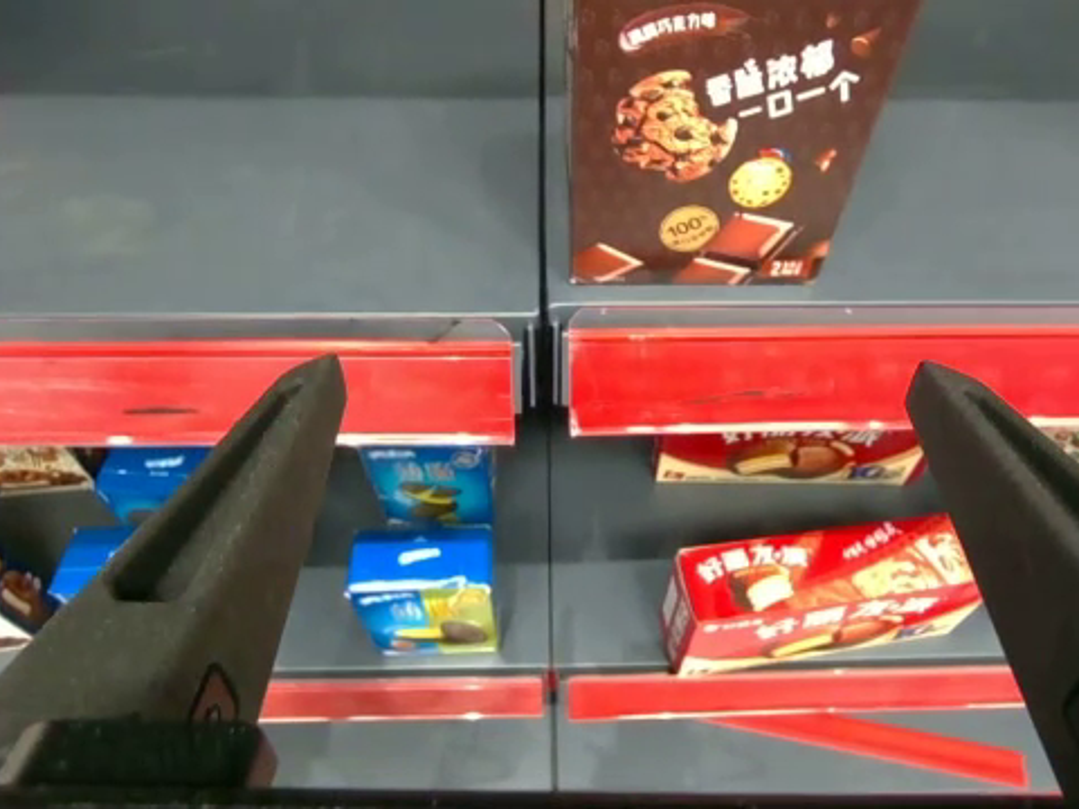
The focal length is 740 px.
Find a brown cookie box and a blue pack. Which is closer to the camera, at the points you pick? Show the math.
Brown cookie box: at (778, 66), depth ≈ 19.9 cm
Blue pack: at (419, 571), depth ≈ 50.2 cm
Compare the depths: 19.9 < 50.2
Closer to the camera: brown cookie box
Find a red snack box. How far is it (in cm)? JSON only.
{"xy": [794, 596], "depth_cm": 51.2}
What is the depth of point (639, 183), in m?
0.23
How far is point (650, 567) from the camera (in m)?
0.65
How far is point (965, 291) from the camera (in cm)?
26.5
